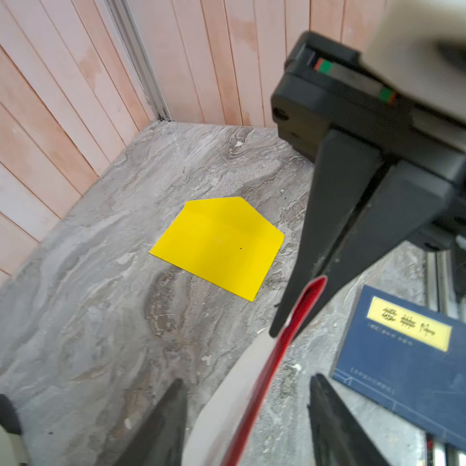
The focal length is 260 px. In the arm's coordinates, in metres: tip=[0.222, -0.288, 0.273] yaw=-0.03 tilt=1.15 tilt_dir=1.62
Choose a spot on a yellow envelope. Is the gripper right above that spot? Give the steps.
Yellow envelope: pixel (220, 240)
Spot straight below the gripper: (287, 441)
Error right in the image ≈ -0.090 m
Error up in the image ≈ 0.277 m
Image right, in the arm's axes = (cos(yaw), sin(yaw)) = (cos(-0.03), sin(-0.03)) = (1.000, -0.030)
Image up, in the arm's axes = (-sin(yaw), cos(yaw)) = (0.030, 1.000)
Move = error right × image right + error up × image up = -0.090 × (1.000, -0.030) + 0.277 × (0.030, 1.000) = (-0.082, 0.280) m
Goal = tip + move = (0.222, -0.288) + (-0.082, 0.280) = (0.140, -0.008) m
Distance to move = √((-0.082)² + 0.280²) = 0.292 m
Lined up (within 0.02 m)? 0.292 ≥ 0.02, so no
